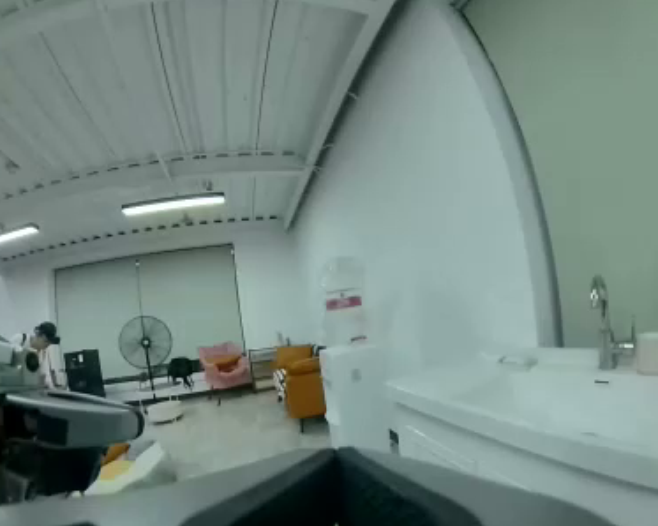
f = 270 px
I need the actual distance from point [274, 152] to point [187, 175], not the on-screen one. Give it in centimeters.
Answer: Roughly 99.1 cm in a straight line.
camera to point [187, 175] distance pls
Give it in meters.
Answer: It's 2.761 m away.
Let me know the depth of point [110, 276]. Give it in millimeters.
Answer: Point [110, 276] sits about 3963 mm away.
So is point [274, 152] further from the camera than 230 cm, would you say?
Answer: yes
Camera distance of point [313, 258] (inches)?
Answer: The camera is 144.2 in from point [313, 258].
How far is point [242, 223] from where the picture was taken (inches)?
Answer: The depth is 185.8 in.
